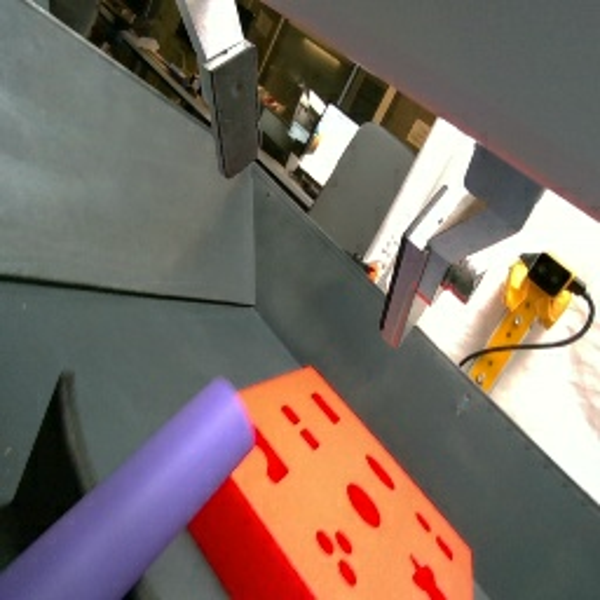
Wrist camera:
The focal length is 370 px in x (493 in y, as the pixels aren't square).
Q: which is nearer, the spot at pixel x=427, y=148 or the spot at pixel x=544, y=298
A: The spot at pixel x=544, y=298.
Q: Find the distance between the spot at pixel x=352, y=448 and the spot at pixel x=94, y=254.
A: Approx. 12.1 inches.
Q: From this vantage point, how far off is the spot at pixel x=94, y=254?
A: Approx. 14.8 inches.
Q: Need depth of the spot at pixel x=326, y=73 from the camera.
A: Approx. 199.4 inches.
